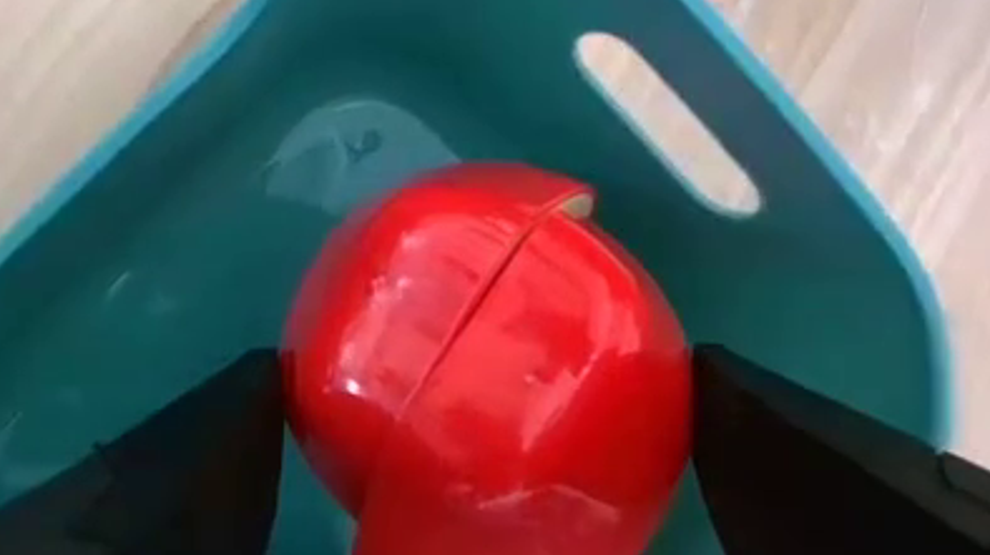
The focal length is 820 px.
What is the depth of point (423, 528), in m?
0.080
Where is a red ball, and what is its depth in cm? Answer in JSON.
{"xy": [488, 360], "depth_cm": 7.9}
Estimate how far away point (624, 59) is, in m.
0.152
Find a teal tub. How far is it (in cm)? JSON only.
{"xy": [388, 66], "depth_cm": 13.4}
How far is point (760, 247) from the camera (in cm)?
11.6
